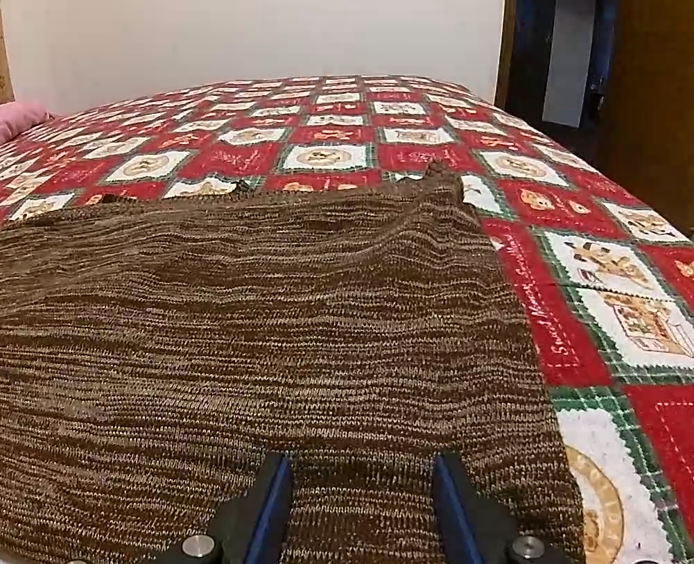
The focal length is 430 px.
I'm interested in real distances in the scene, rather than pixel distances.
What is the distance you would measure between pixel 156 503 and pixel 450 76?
7.493ft

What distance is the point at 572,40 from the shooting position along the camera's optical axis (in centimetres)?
315.1

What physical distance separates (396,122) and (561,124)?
3921 millimetres

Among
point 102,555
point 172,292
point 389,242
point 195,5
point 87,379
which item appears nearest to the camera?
point 102,555

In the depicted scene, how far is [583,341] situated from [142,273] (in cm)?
20.9

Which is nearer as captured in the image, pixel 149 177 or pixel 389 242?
pixel 389 242

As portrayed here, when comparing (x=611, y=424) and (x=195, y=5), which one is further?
(x=195, y=5)

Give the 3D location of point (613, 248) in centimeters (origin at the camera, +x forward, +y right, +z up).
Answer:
(25.7, 18.6, 3.1)

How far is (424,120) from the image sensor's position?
562 millimetres

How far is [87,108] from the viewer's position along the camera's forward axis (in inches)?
70.23

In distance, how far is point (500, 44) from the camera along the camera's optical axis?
6.234 ft

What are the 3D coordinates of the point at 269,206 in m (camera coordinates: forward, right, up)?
(0.242, -0.045, 0.045)

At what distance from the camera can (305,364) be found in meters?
0.147

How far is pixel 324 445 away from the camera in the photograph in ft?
0.386

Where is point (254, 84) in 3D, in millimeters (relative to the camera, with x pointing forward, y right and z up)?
(1062, -251, 547)

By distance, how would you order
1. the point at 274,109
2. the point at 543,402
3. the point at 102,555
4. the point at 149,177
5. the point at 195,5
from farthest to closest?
the point at 195,5 > the point at 274,109 > the point at 149,177 > the point at 543,402 > the point at 102,555

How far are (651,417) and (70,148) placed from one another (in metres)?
0.832

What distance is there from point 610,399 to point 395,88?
31.41 inches

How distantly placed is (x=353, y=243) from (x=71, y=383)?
144 mm

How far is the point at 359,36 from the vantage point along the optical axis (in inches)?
73.22

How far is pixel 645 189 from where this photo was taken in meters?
1.916

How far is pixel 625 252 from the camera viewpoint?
0.254 metres

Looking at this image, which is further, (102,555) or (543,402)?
(543,402)
